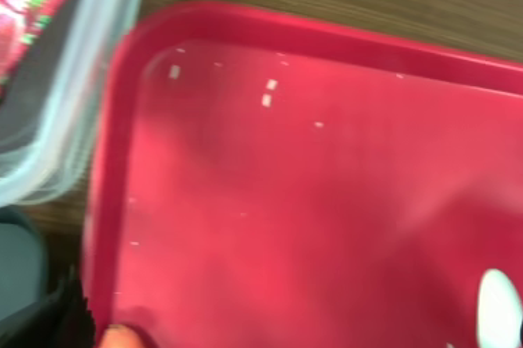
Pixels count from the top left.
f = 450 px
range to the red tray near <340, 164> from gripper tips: 15.7 centimetres
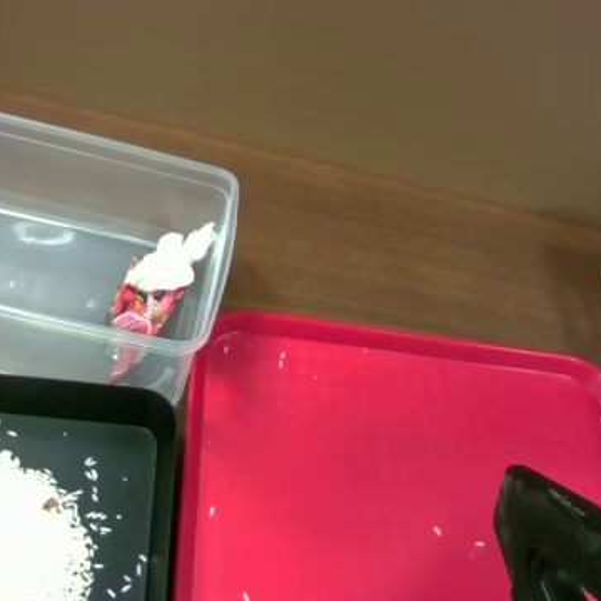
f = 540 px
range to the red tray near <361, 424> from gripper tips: 36.4 centimetres
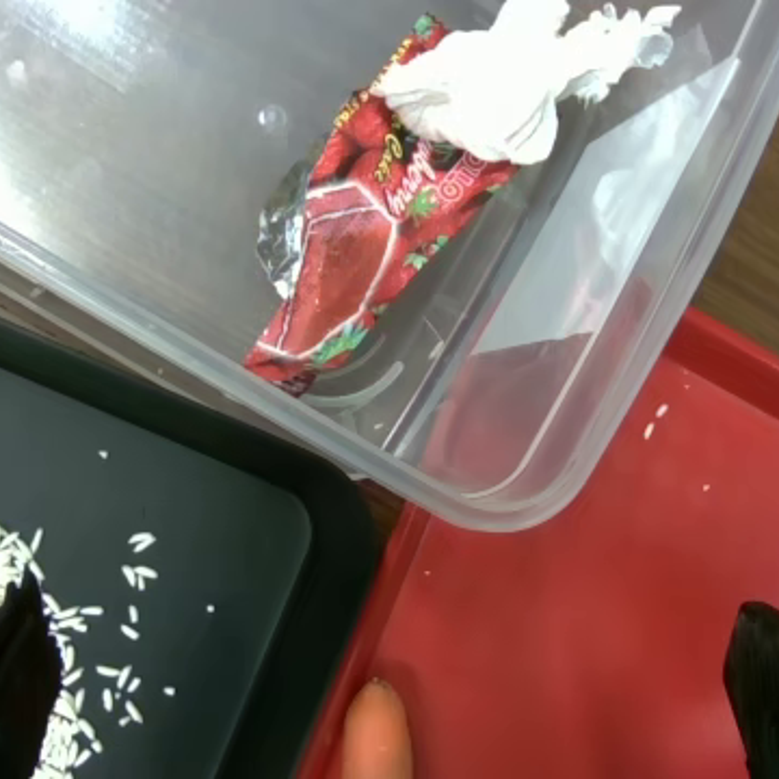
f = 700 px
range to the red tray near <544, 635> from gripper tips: 15.5 centimetres
